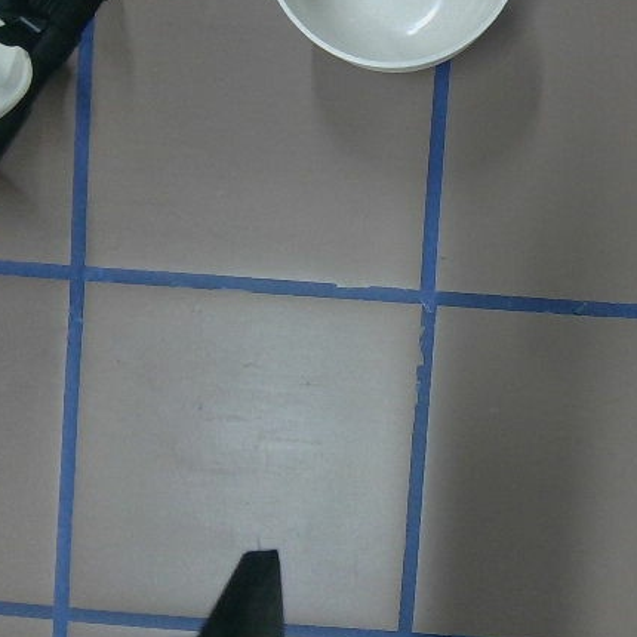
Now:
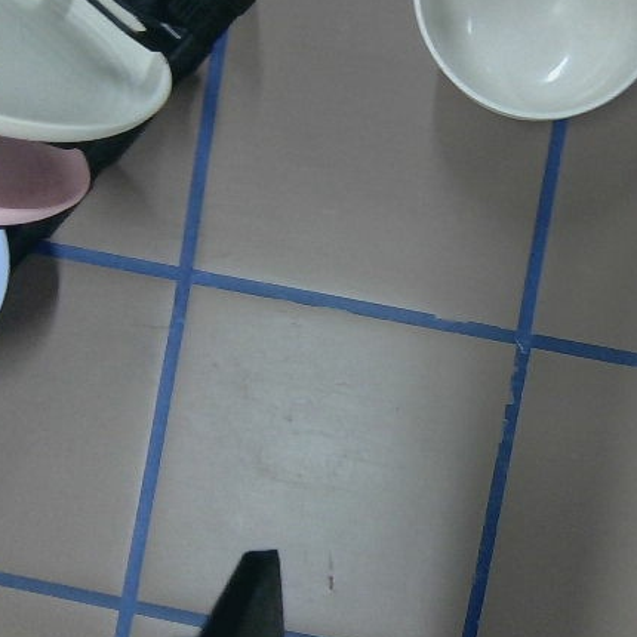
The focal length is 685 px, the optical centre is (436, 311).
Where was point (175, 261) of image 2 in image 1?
[66, 260]
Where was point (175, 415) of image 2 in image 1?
[84, 416]
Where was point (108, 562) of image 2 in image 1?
[35, 572]
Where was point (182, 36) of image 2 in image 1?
[43, 28]
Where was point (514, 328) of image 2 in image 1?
[417, 287]
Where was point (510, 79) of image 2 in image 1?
[382, 34]
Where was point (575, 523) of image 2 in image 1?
[503, 478]
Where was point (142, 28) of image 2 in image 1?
[0, 24]
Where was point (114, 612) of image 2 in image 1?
[49, 621]
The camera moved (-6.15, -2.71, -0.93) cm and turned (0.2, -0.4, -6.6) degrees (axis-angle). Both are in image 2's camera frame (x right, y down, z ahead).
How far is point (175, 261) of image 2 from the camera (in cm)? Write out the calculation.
In image 1: (66, 260)
Lens distortion: small
Without the rotation = (66, 260) rotated by (-0.2, 0.4, 6.6) degrees = (80, 221)
Shift in x = 80 - 175 = -95 px
Pixels from centre = 80 - 436 = -356 px
Depth = (focal length · move right - pixels from centre · move ahead) / shift = (685 · (-6.15) - (-356) · (-0.93)) / (-95) = (-4212.75 - 331.08) / (-95) = -4543.83 / (-95) = 47.8 cm
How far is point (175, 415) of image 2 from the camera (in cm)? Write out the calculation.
In image 1: (84, 416)
Lens distortion: small
Without the rotation = (84, 416) rotated by (-0.2, 0.4, 6.6) degrees = (80, 377)
Shift in x = 80 - 175 = -95 px
Pixels from centre = 80 - 436 = -356 px
Depth = (focal length · move right - pixels from centre · move ahead) / shift = (685 · (-6.15) - (-356) · (-0.93)) / (-95) = (-4212.75 - 331.08) / (-95) = -4543.83 / (-95) = 47.8 cm
